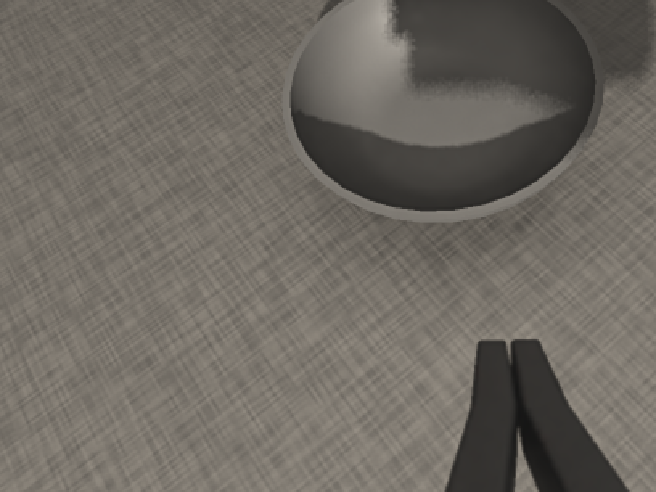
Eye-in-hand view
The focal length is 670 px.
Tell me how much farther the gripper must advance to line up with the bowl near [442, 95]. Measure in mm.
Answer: The bowl near [442, 95]: 161 mm.
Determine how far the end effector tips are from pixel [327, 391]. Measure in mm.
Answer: That's about 111 mm.
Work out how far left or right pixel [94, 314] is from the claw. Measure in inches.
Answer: Probably 5.4 in to the left.
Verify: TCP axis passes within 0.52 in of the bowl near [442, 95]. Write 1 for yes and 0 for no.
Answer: 0
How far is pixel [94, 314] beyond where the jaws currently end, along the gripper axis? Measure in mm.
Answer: Roughly 104 mm.
